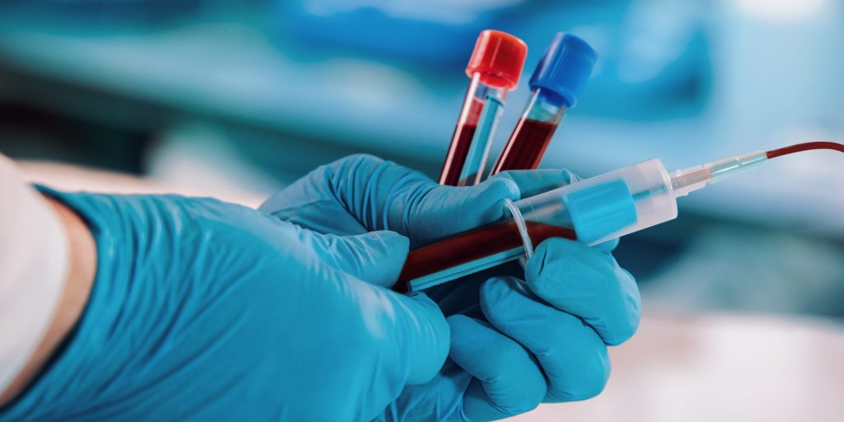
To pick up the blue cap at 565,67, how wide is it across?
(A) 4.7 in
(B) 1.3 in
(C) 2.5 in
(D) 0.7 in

(D) 0.7 in

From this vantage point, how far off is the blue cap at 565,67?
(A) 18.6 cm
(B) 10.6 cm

(A) 18.6 cm

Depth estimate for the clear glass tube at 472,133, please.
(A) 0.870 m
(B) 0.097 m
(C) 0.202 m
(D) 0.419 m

(C) 0.202 m

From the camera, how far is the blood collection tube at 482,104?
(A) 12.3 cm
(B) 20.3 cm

(B) 20.3 cm

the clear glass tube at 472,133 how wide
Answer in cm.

1.2 cm

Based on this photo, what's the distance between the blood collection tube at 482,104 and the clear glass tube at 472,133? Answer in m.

0.010 m

